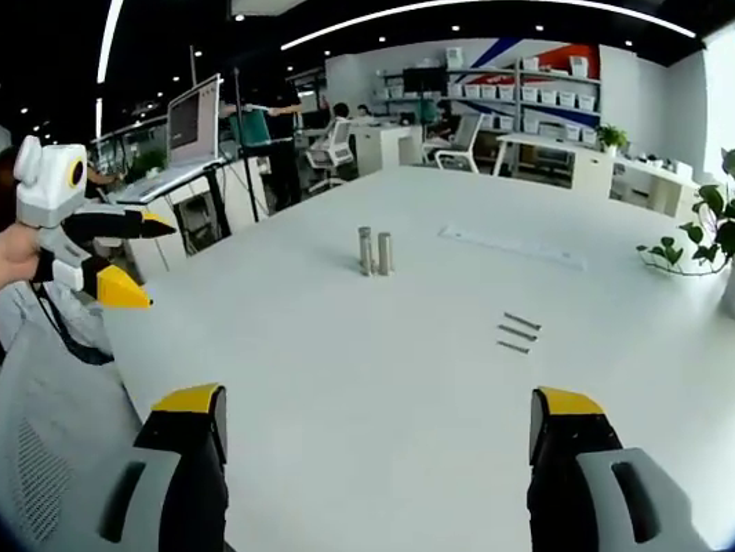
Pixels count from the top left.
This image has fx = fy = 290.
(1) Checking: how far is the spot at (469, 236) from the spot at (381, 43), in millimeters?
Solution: 6486 mm
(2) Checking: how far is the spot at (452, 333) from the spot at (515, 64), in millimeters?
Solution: 5929 mm
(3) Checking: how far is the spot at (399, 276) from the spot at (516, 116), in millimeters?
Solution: 5323 mm
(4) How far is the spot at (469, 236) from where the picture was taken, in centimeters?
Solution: 55.3 cm
